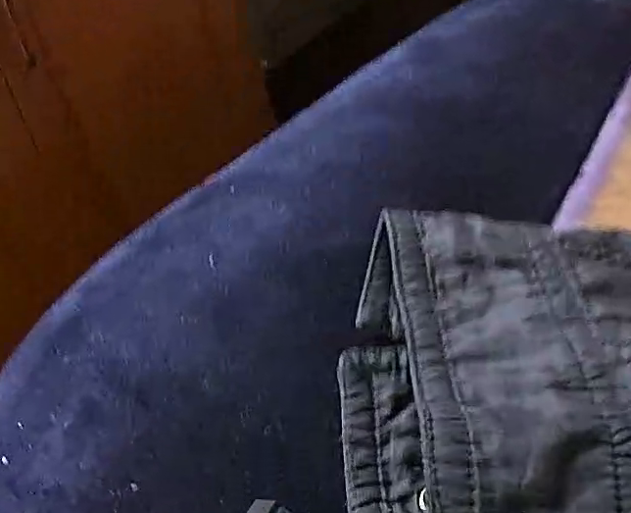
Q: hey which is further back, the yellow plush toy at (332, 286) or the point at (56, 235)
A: no yellow plush toy in this image
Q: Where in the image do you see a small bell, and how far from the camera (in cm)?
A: no small bell visible
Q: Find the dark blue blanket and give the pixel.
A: (205, 337)
